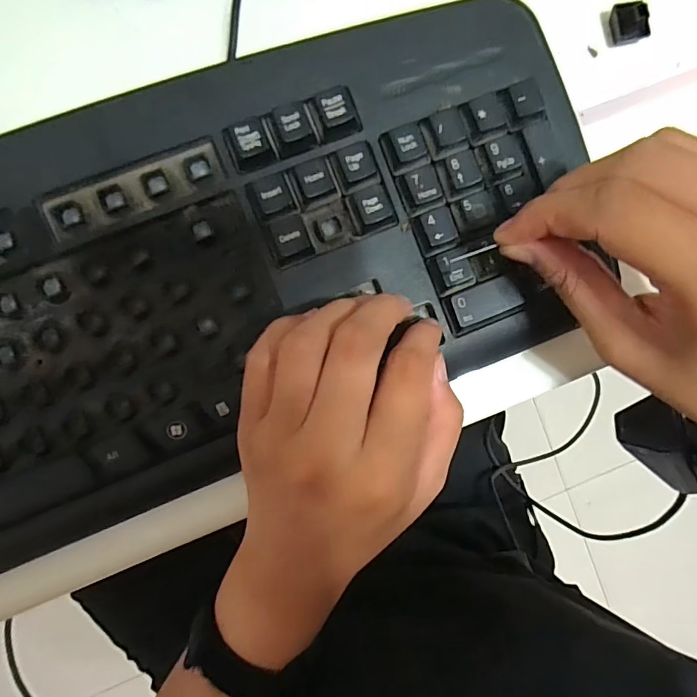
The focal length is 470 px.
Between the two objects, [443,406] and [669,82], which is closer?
[443,406]

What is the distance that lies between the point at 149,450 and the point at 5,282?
9.1 centimetres

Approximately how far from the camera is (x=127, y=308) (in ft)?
0.678

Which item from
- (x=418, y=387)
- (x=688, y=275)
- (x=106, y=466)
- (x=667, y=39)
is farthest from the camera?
(x=667, y=39)

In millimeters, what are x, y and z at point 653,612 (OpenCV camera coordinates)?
(661, 573, 981)

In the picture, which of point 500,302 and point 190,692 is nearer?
point 500,302

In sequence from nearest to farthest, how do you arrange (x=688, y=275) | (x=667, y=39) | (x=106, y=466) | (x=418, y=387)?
(x=688, y=275) < (x=418, y=387) < (x=106, y=466) < (x=667, y=39)

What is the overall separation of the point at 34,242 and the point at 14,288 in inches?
0.83

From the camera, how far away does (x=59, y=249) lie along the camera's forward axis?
8.01 inches

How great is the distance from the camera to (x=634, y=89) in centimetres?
23.9

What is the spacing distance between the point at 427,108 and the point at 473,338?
10.3cm

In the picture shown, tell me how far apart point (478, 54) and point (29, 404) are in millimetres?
249

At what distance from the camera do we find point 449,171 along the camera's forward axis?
0.677 feet

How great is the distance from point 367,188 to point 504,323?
8.6 centimetres

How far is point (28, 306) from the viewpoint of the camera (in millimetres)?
203

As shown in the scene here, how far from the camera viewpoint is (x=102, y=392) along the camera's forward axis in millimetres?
207

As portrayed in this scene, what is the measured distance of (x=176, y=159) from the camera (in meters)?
0.205

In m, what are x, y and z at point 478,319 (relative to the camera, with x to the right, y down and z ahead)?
(0.059, -0.013, 0.209)

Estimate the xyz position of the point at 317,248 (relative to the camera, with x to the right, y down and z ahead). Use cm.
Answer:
(-1.3, -4.4, 20.9)

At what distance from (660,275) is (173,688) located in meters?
0.293

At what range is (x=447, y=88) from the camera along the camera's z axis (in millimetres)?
210

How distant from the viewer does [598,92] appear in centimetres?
23.7

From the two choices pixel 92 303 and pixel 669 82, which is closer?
pixel 92 303
